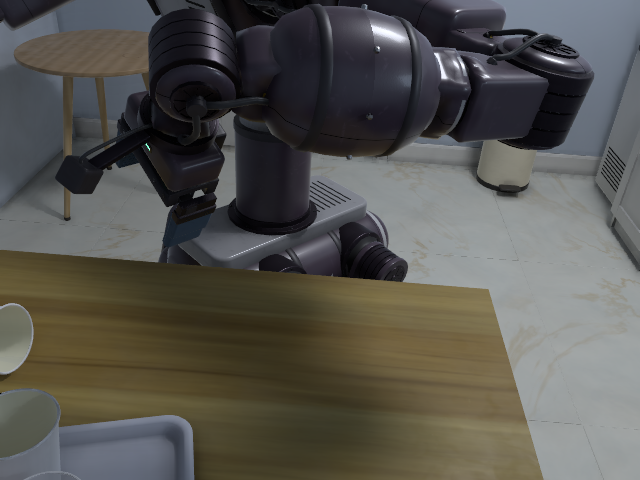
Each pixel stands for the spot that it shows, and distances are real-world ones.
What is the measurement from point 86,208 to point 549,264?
6.106 ft

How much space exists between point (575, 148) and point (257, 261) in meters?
2.27

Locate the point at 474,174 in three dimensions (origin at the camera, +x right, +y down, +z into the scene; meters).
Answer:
(0.757, -0.321, 2.969)

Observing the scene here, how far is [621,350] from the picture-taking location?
1923mm

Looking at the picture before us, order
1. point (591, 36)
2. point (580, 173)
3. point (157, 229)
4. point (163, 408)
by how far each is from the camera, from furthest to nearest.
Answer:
point (580, 173) → point (591, 36) → point (157, 229) → point (163, 408)

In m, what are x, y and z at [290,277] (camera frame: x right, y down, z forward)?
(-0.043, 0.054, 0.879)

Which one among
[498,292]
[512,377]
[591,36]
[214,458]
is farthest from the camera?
[591,36]

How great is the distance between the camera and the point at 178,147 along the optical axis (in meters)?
0.52

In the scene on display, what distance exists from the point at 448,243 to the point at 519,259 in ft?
0.91

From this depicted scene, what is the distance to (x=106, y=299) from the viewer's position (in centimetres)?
81.4

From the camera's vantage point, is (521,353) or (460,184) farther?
(460,184)

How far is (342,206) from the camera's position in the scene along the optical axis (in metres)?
1.38

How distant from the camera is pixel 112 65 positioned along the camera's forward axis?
2.11m

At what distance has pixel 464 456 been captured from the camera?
0.63 meters

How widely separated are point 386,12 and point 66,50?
1891 millimetres

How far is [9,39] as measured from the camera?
2.42 metres

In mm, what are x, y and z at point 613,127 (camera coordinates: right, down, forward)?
(1347, -516, 2779)

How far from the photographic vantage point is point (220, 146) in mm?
584

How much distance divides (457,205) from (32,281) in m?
2.12

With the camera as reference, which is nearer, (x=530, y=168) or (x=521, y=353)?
(x=521, y=353)

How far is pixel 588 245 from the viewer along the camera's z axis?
8.064 feet

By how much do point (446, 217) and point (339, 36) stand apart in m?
2.19

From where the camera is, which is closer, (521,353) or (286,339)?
(286,339)
